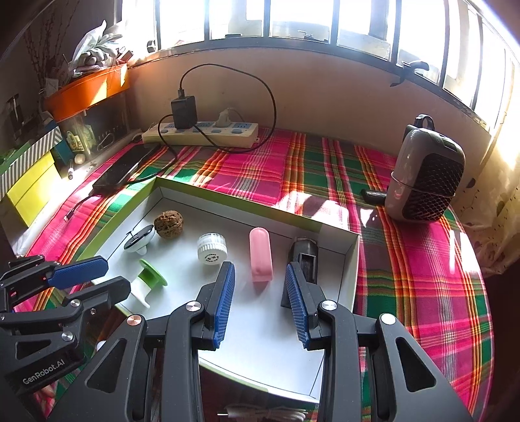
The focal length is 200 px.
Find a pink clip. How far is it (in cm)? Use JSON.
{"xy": [260, 258], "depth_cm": 16.4}
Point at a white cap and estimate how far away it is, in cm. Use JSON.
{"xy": [212, 248], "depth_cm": 16.5}
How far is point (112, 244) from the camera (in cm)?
17.9
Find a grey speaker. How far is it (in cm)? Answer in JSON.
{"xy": [426, 175], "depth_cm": 17.0}
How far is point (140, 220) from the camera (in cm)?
21.7
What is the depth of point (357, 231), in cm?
22.0
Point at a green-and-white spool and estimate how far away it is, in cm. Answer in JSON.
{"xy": [148, 286], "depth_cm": 14.6}
